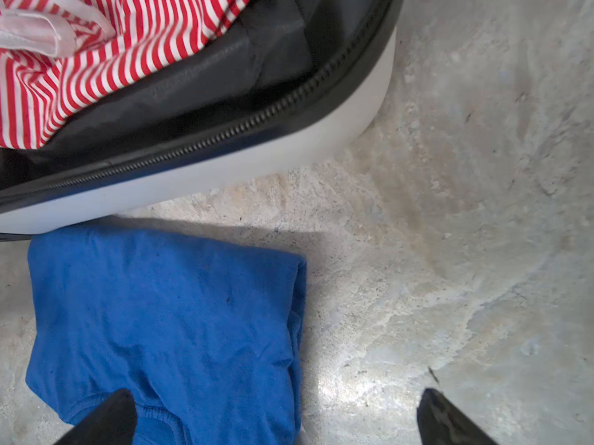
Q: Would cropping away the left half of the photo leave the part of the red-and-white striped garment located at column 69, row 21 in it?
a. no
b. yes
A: a.
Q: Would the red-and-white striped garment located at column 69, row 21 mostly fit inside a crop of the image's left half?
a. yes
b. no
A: a.
